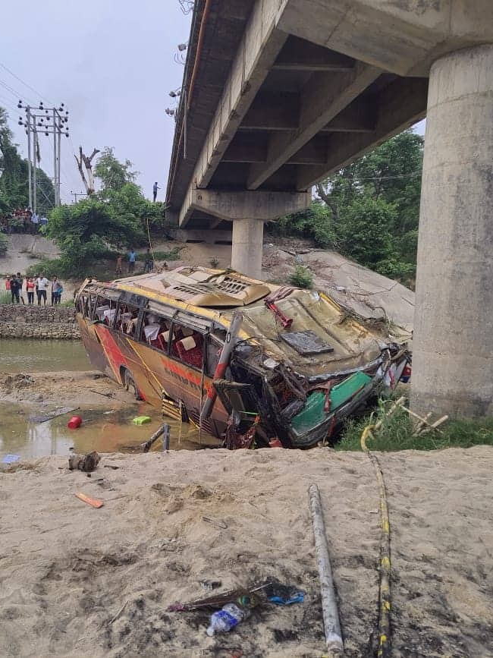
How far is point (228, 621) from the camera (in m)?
2.980
